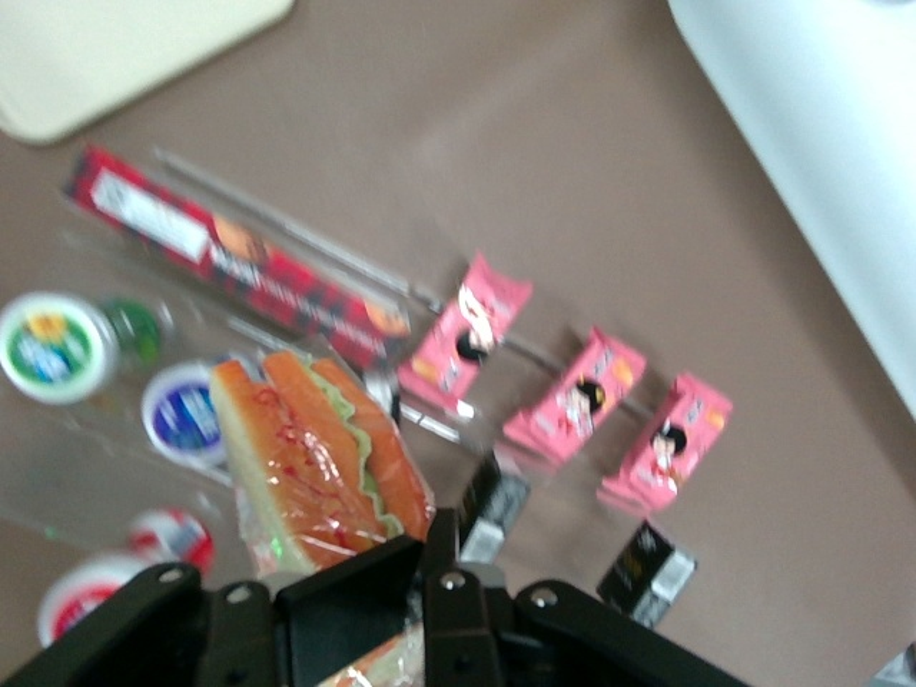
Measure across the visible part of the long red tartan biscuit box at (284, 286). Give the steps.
Physical span: about 23.5 cm
Endpoints: (73, 176), (399, 347)
Span in pixels = sqrt((399 - 73)^2 + (347 - 176)^2) = 368 px
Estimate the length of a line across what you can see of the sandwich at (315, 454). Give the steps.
Physical span: about 5.8 cm
Endpoints: (234, 476), (398, 433)
Span in pixels = sqrt((398 - 234)^2 + (476 - 433)^2) = 170 px
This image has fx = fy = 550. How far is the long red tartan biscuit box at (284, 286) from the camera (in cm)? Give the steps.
Depth = focal length * physical span / span in pixels = 550 * 23.5 / 368 = 35.1 cm
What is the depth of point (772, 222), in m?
0.537
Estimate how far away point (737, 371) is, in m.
0.546
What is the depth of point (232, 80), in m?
0.456
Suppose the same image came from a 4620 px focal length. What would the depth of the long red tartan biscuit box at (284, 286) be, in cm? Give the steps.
Depth = focal length * physical span / span in pixels = 4620 * 23.5 / 368 = 295.0 cm
